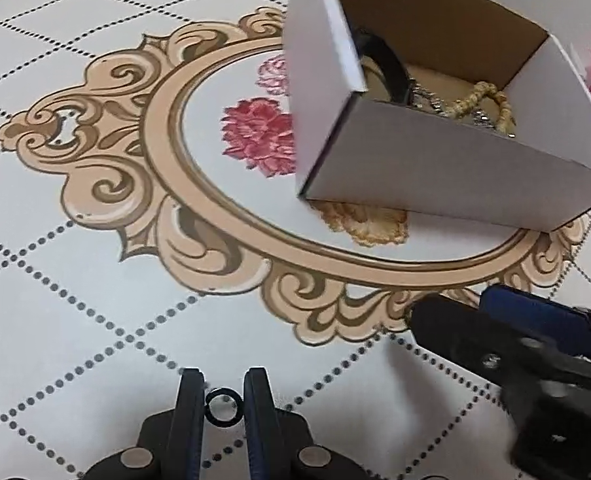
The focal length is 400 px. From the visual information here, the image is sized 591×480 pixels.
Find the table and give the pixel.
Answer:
[35, 301]

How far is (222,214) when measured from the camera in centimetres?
16.9

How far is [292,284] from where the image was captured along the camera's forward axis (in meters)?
0.166

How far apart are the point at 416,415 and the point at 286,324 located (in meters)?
0.071

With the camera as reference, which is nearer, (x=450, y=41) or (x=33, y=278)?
(x=33, y=278)

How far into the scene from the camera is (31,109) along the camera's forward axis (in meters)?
0.166

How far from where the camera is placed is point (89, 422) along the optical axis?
12.3 centimetres

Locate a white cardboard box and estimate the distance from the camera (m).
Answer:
(447, 169), 0.161 m

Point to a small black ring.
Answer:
[222, 407]

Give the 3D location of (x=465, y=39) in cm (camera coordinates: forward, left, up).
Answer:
(22.2, -11.6, 13.0)

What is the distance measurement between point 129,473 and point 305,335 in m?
0.101

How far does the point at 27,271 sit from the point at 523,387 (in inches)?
7.04

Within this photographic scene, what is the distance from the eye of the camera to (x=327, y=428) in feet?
0.481

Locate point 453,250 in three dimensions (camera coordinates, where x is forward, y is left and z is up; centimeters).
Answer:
(19.6, -8.1, -0.4)

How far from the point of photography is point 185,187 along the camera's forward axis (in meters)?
0.170

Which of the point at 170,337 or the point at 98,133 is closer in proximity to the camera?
the point at 170,337

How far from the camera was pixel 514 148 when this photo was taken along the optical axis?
0.143 meters

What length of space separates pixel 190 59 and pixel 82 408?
0.182 m

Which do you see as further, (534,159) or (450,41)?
(450,41)

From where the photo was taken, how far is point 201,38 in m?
0.210
